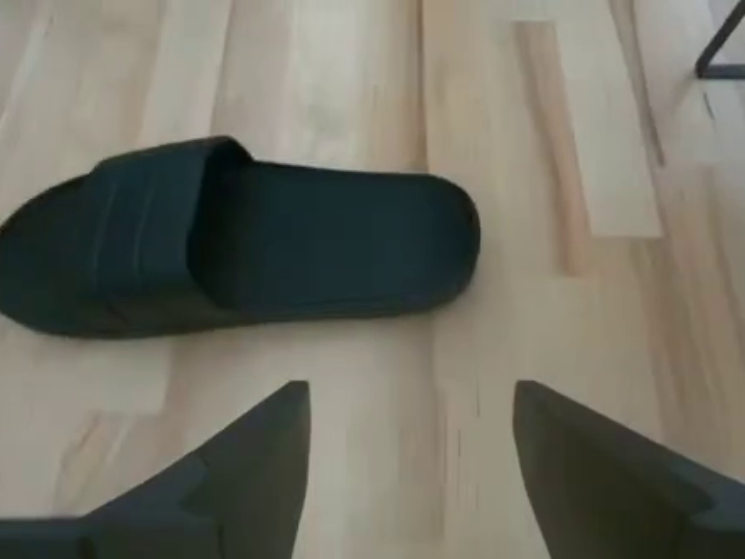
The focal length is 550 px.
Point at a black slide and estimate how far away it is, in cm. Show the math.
Location: (198, 239)
Edges: (220, 137), (236, 325)
Apparent size = √((236 − 220)² + (325 − 137)²) = 189 px
True size ≈ 9.4 cm
Depth = focal length × true size ÷ apparent size = 550 × 9.4 ÷ 189 = 27.4 cm
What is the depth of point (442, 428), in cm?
27.0
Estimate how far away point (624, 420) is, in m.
0.270
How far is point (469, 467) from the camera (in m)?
0.262
